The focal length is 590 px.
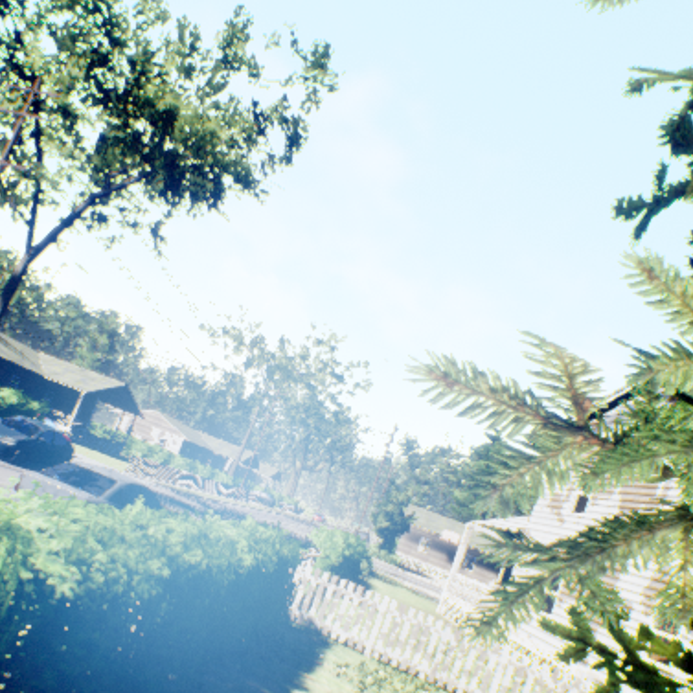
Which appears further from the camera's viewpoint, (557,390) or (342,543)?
(342,543)

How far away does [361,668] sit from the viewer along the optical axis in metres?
10.3

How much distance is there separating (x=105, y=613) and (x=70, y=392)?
183 ft

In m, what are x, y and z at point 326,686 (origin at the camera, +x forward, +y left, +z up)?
(8.54, 0.31, -5.29)

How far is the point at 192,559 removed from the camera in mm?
5272

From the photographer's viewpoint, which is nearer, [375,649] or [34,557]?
[34,557]

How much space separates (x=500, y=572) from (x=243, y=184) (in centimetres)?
4519

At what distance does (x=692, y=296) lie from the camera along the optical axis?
2948mm

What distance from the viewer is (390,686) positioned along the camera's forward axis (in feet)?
32.3

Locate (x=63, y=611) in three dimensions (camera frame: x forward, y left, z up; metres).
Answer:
(3.45, 1.85, -1.73)

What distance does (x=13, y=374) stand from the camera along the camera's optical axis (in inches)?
1802

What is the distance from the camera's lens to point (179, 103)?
24117 mm

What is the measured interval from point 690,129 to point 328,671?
28.7 ft

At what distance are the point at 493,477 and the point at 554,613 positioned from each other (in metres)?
19.1

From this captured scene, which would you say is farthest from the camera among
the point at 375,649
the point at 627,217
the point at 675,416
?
the point at 375,649

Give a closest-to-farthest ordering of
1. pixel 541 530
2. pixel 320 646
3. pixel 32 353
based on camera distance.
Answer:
pixel 320 646
pixel 541 530
pixel 32 353

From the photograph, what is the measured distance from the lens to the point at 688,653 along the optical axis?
15.7 feet

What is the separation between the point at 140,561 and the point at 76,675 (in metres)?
0.93

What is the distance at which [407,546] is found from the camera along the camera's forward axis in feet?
209

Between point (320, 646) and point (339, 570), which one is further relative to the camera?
point (339, 570)

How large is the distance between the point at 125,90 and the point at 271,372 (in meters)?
48.0

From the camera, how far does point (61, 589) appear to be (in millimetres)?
3280

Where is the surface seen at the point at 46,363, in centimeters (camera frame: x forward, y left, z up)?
(5218, 2814, -157)
